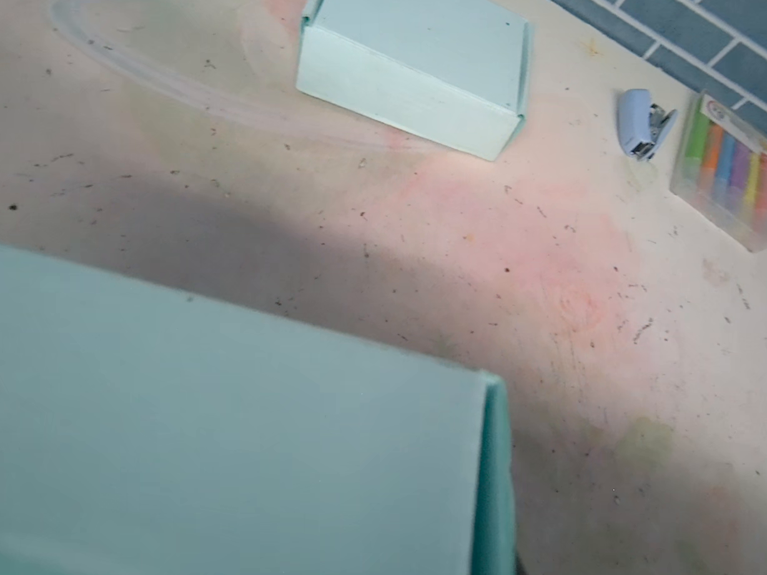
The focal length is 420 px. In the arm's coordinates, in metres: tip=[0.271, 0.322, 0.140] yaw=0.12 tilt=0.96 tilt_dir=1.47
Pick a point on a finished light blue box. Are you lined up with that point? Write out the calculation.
Finished light blue box: pixel (413, 54)
Going straight down, the gripper lands at: (346, 498)
Offset right in the image ~ 0.019 m
Offset up in the image ~ 0.243 m
Image right, in the arm's axes = (cos(yaw), sin(yaw)) = (cos(0.12), sin(0.12)) = (0.993, 0.120)
Image up, in the arm's axes = (-sin(yaw), cos(yaw)) = (-0.120, 0.993)
Move = offset right * image right + offset up * image up = 0.019 * (0.993, 0.120) + 0.243 * (-0.120, 0.993) = (-0.010, 0.244) m
Goal = tip + move = (0.271, 0.322) + (-0.010, 0.244) = (0.261, 0.566) m
Length of the move = sqrt((-0.010)**2 + 0.244**2) = 0.244 m
Lined up (within 0.02 m)? 0.244 >= 0.02, so no
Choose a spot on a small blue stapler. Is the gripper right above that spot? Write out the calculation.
Small blue stapler: pixel (642, 121)
Going straight down, the gripper lands at: (346, 498)
Offset right in the image ~ 0.233 m
Offset up in the image ~ 0.272 m
Image right, in the arm's axes = (cos(yaw), sin(yaw)) = (cos(0.12), sin(0.12)) = (0.993, 0.120)
Image up, in the arm's axes = (-sin(yaw), cos(yaw)) = (-0.120, 0.993)
Move = offset right * image right + offset up * image up = 0.233 * (0.993, 0.120) + 0.272 * (-0.120, 0.993) = (0.199, 0.298) m
Goal = tip + move = (0.271, 0.322) + (0.199, 0.298) = (0.470, 0.620) m
Length of the move = sqrt(0.199**2 + 0.298**2) = 0.358 m
Lined up (within 0.02 m)? 0.358 >= 0.02, so no
